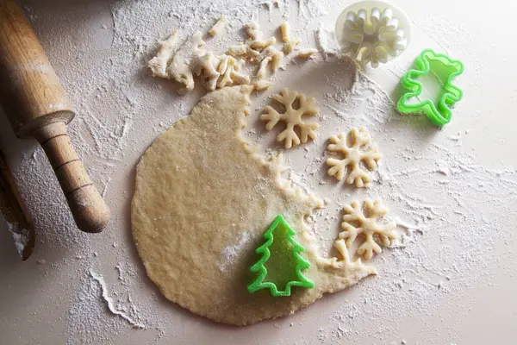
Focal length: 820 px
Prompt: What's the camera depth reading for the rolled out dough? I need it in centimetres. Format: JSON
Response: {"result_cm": 76.6}

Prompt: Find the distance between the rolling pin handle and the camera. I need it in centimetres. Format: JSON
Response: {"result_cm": 71.3}

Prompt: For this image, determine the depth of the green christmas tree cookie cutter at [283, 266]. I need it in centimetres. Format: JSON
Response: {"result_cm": 74.1}

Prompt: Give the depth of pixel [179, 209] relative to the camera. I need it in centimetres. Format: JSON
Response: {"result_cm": 76.6}

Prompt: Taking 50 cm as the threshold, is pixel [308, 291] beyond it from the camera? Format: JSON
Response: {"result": true}

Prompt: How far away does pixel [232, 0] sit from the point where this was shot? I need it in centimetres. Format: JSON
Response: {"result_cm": 82.4}

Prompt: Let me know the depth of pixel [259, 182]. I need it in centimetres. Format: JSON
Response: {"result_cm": 77.2}

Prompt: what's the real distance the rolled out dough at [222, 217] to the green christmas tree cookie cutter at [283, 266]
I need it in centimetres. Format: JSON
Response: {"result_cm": 7.4}

